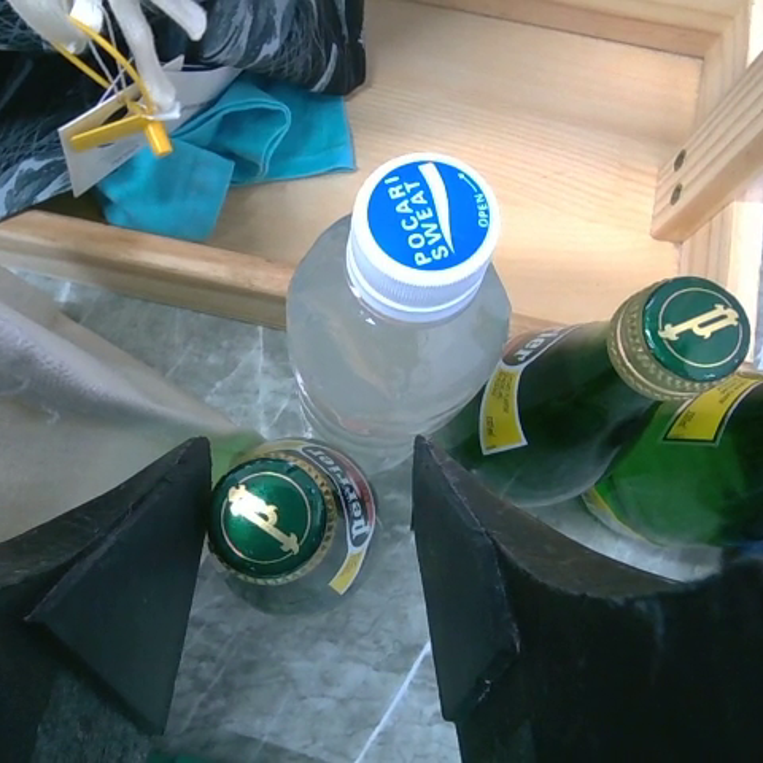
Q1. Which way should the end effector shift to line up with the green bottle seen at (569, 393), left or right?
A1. Right.

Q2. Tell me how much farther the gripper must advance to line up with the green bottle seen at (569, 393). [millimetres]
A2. Approx. 33 millimetres.

